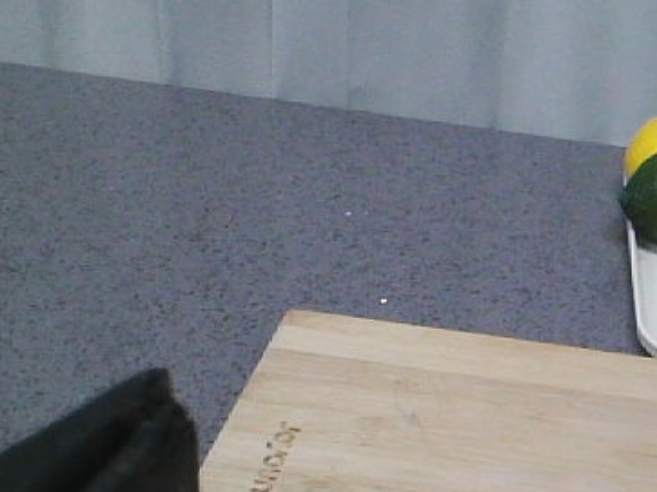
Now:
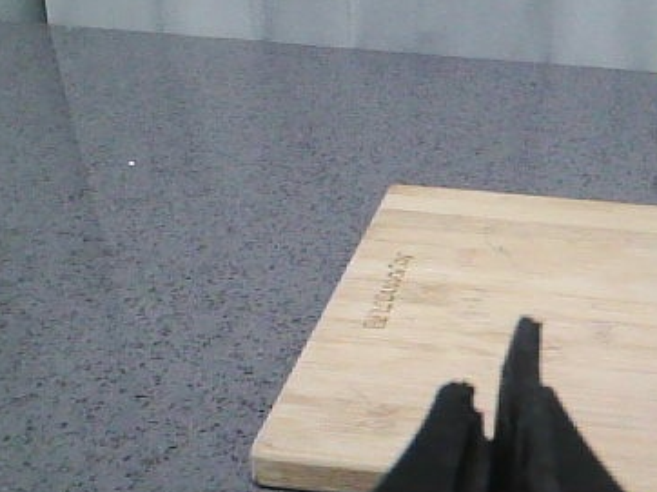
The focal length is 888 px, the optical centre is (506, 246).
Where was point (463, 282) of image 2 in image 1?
[360, 474]
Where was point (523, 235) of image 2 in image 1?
[442, 395]
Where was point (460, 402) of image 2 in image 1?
on the gripper
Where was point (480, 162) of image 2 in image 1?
[402, 267]
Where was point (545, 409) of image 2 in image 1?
on the gripper
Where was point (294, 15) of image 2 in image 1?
[206, 57]
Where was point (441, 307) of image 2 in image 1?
out of view
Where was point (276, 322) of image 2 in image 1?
out of view
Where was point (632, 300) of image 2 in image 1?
out of view
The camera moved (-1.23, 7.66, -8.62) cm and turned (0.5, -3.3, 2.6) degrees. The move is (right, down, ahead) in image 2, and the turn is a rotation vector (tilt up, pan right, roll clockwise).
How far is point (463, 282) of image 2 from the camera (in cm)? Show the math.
Same point in image 1: (360, 474)
Lens distortion: small
Corrected for the turn = (360, 474) rotated by (-0.5, 3.3, -2.6) degrees = (422, 486)
Disparity in y = 486 - 282 = 204 px
Pixels from centre = 486 - 246 = 240 px
Depth = (focal length * move down - pixels from centre * move ahead) / disparity = (888 * 7.66 - 240 * (-8.62)) / 204 = (6802.08 - (-2068.8)) / 204 = 8870.88 / 204 = 43.5 cm
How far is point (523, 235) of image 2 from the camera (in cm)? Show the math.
Same point in image 1: (442, 395)
Lens distortion: small
Corrected for the turn = (442, 395) rotated by (-0.5, 3.3, -2.6) degrees = (500, 404)
Disparity in y = 404 - 235 = 169 px
Pixels from centre = 404 - 246 = 158 px
Depth = (focal length * move down - pixels from centre * move ahead) / disparity = (888 * 7.66 - 158 * (-8.62)) / 169 = (6802.08 - (-1361.96)) / 169 = 8164.04 / 169 = 48.3 cm
